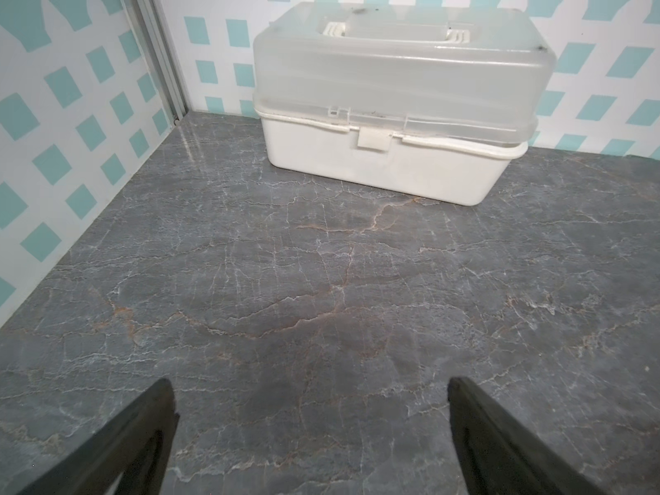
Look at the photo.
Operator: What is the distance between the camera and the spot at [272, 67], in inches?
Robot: 9.8 inches
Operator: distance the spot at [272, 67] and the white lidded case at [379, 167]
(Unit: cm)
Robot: 13.8 centimetres
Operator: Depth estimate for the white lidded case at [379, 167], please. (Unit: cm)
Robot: 29.4 centimetres
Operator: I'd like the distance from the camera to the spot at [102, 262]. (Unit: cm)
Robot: 24.4 centimetres
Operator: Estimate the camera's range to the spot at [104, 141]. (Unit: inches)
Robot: 12.7 inches
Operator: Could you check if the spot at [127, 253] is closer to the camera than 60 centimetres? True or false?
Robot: true
